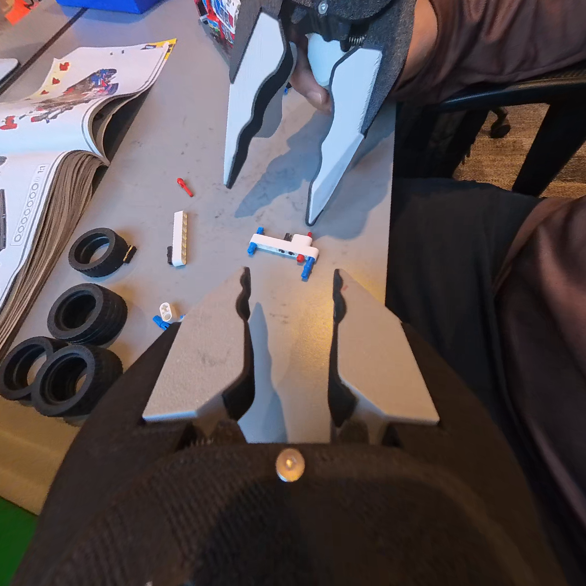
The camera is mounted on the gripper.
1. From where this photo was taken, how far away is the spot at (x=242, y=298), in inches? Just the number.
4.2
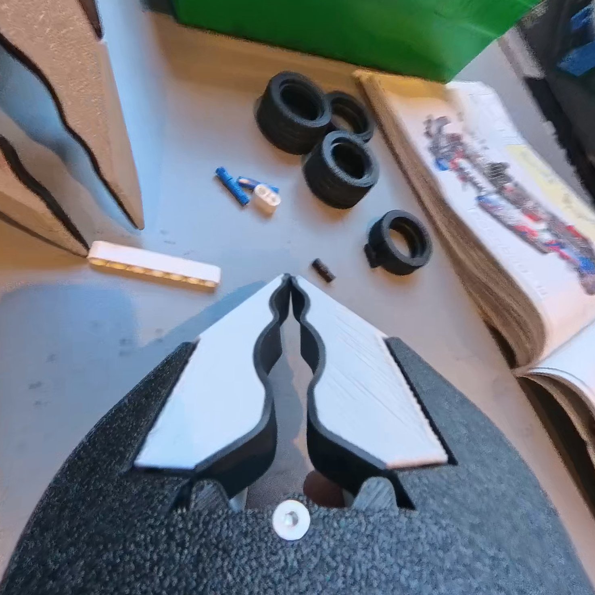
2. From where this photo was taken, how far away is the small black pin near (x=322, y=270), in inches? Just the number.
7.4
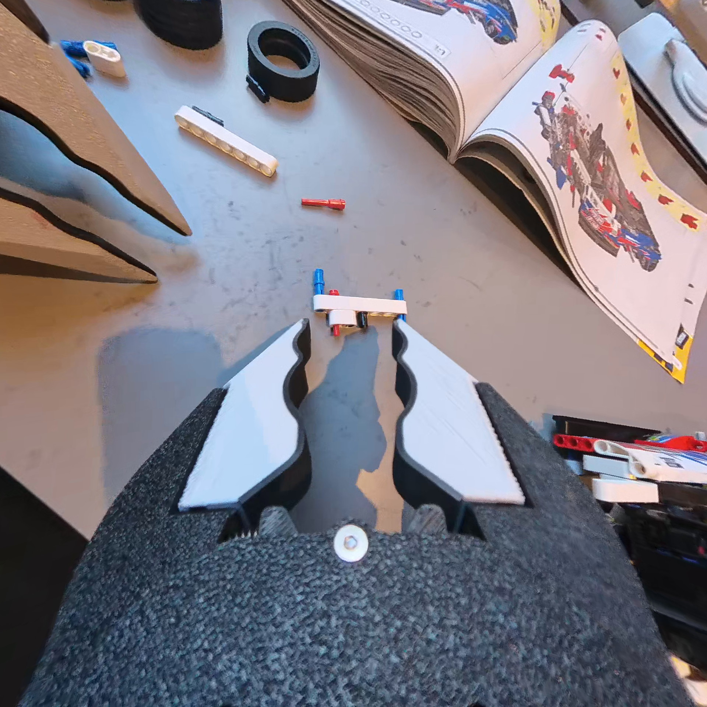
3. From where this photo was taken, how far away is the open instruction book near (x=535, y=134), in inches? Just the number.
7.7
